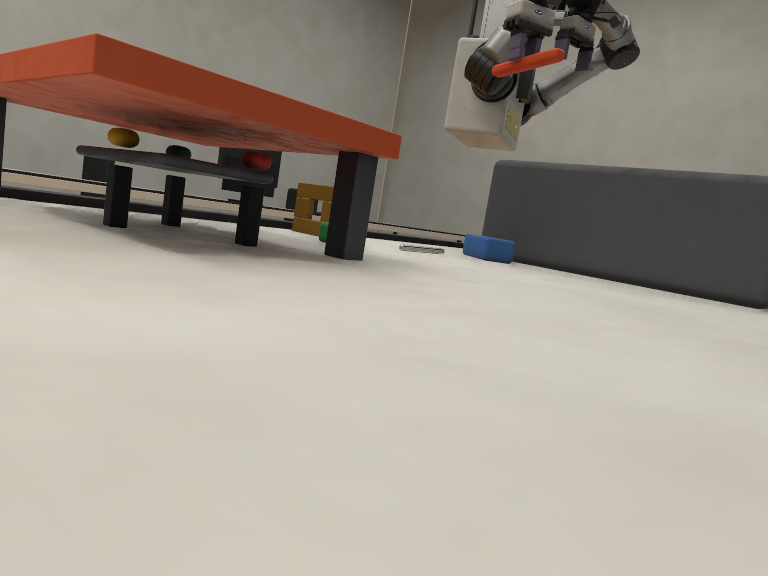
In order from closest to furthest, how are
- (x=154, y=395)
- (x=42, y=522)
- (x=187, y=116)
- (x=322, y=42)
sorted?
(x=42, y=522)
(x=154, y=395)
(x=187, y=116)
(x=322, y=42)

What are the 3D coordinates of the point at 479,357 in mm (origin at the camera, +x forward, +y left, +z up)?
(275, -47, -34)

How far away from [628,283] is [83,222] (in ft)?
3.296

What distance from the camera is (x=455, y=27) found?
23.635 ft

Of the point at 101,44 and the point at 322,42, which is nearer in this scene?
the point at 101,44

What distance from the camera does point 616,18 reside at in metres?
1.457

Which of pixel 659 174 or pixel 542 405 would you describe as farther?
pixel 659 174

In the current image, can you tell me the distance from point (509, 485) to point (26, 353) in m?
0.152

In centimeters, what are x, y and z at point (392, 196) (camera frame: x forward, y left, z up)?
(787.2, -11.9, 127.9)

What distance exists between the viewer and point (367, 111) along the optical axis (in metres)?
7.216

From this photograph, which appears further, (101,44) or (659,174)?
(659,174)

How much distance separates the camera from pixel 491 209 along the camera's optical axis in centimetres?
137.0

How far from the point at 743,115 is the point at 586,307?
18.769ft

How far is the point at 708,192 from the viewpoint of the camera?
3.492 ft

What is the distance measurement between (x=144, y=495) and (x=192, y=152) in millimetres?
5923

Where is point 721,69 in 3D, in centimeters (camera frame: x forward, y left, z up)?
(525.8, -315.2, 204.1)

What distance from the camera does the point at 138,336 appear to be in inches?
8.57

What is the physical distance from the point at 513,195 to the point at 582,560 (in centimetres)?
127.8

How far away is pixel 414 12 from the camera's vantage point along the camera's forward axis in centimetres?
764.1

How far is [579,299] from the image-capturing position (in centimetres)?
66.2

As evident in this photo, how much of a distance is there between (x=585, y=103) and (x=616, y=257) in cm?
555.3

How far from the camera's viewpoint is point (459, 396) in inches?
8.13

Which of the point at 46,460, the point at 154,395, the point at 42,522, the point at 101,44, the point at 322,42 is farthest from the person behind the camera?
the point at 322,42
